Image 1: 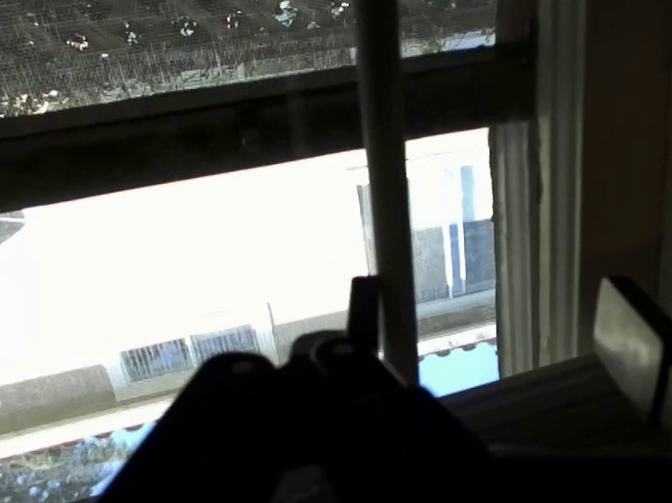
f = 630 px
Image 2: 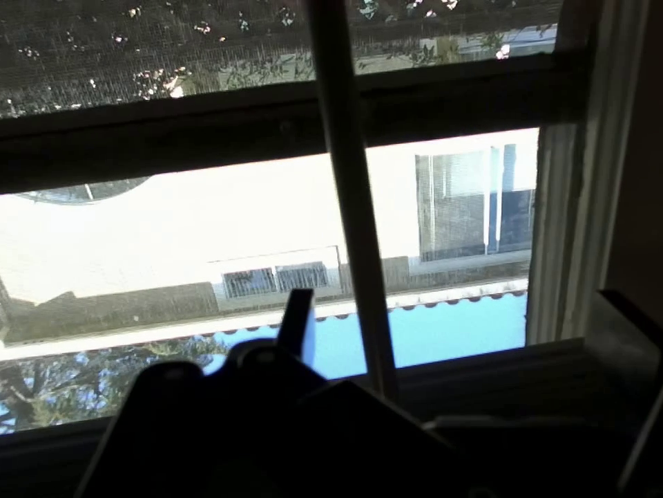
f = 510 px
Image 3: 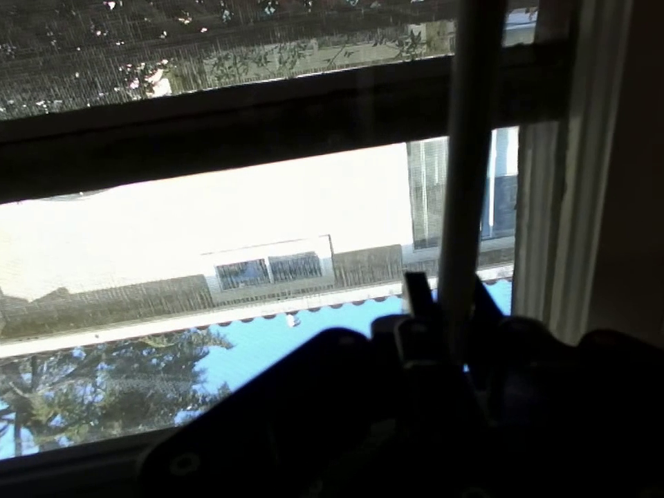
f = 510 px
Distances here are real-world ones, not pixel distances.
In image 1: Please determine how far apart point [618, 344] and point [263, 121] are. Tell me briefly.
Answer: Straight line: 15.2 centimeters.
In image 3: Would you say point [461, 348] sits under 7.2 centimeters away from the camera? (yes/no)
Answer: No
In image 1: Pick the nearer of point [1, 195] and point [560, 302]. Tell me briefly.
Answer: point [1, 195]
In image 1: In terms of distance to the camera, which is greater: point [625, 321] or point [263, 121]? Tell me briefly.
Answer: Point [263, 121].
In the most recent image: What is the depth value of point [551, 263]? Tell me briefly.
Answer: 25.8 centimeters, roughly.
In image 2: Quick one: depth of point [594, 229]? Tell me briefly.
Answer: Depth: 24.5 centimeters.
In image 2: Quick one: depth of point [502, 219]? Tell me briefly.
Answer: About 31.9 centimeters from the camera.
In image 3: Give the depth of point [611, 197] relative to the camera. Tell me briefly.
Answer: Looks like 21.1 centimeters.
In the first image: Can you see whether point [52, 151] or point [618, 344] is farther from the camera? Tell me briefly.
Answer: That's point [52, 151].
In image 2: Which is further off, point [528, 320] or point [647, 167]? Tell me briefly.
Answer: Point [528, 320] is the farther one.
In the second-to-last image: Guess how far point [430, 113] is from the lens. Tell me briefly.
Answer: I'd estimate 23.6 centimeters.
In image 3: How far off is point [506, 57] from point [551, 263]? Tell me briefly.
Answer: My estimate is 10.6 centimeters.
